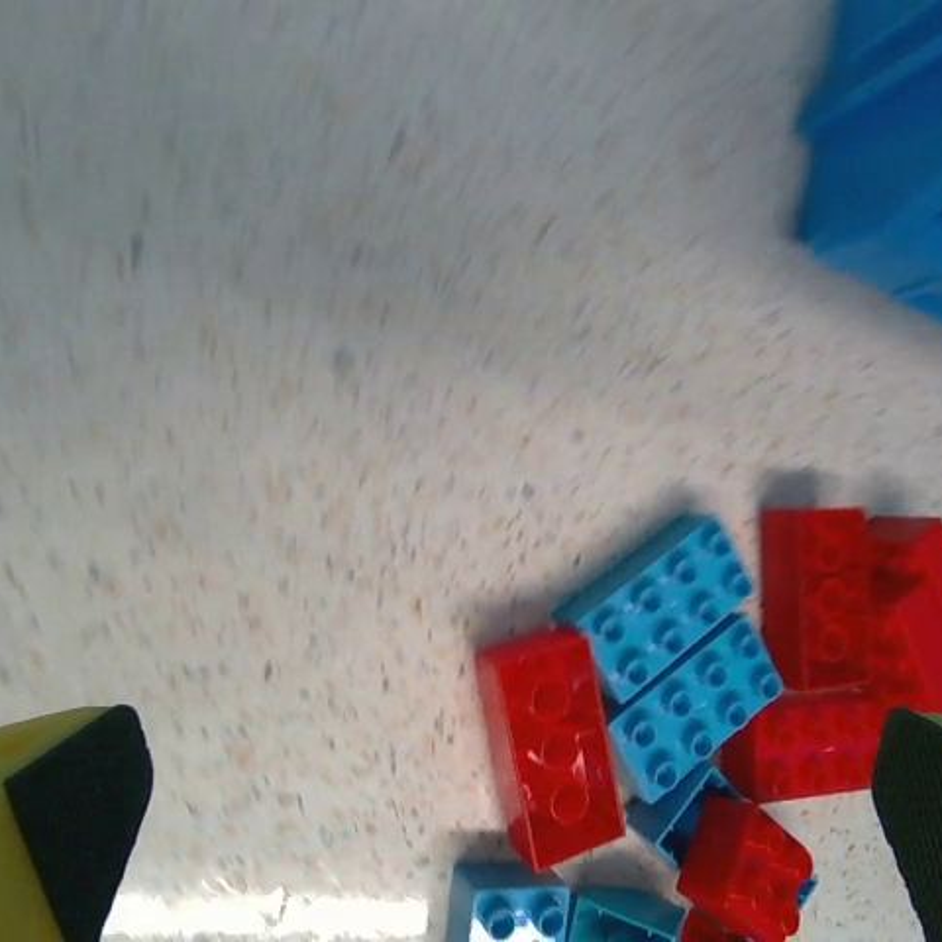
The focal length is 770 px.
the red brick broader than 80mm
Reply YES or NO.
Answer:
NO.
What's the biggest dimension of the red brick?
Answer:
66mm.
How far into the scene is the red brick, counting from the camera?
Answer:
227mm.
